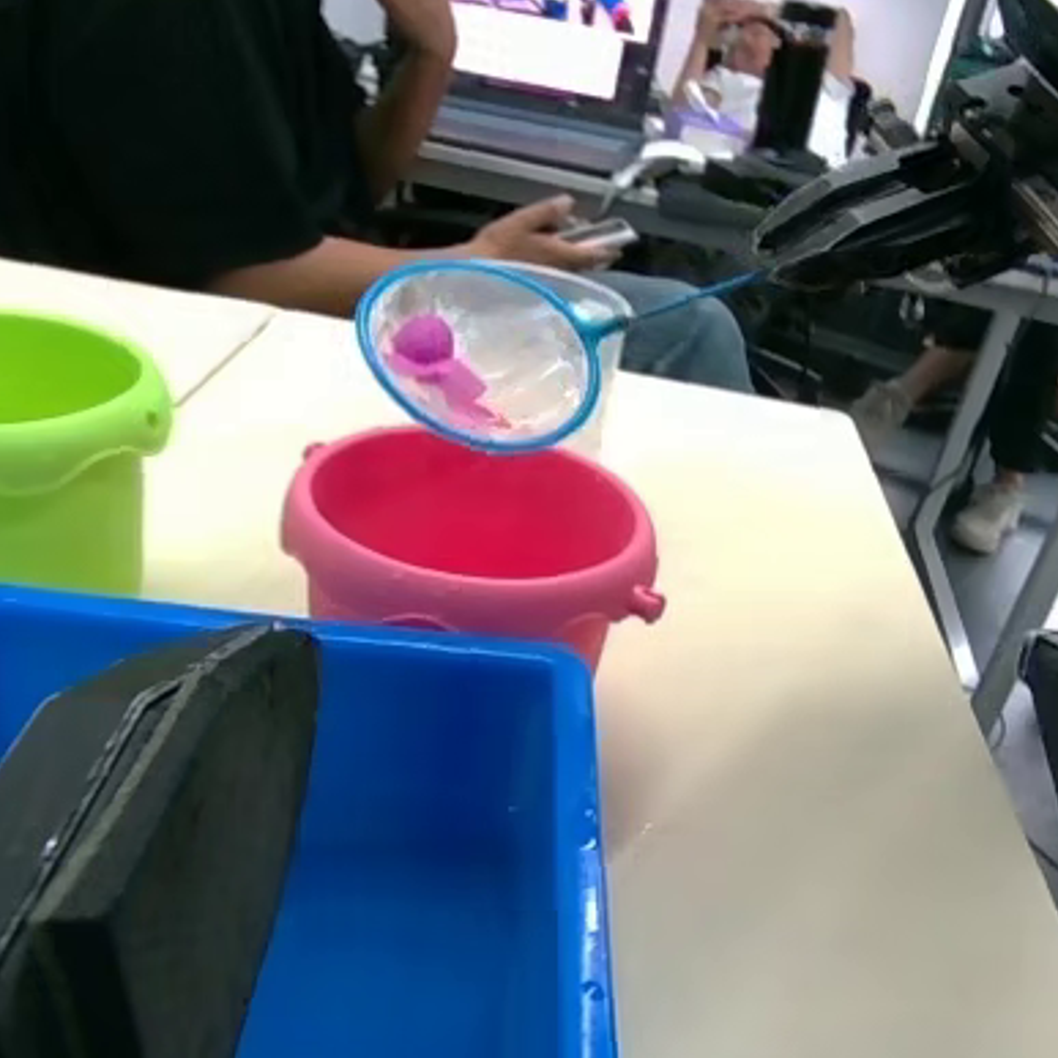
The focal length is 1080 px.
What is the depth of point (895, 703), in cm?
44.2
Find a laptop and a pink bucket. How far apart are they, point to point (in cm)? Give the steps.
Laptop: at (556, 23), depth ≈ 134.8 cm
Pink bucket: at (411, 529), depth ≈ 36.7 cm
Gap in the image plane ≈ 69.8 cm
Depth gap = 134.8 − 36.7 = 98.1 cm
Total distance = √(gap in the image plane² + depth gap²) = √(69.8² + 98.1²) = 120.4 cm
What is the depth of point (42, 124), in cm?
89.0
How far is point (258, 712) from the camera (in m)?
0.081
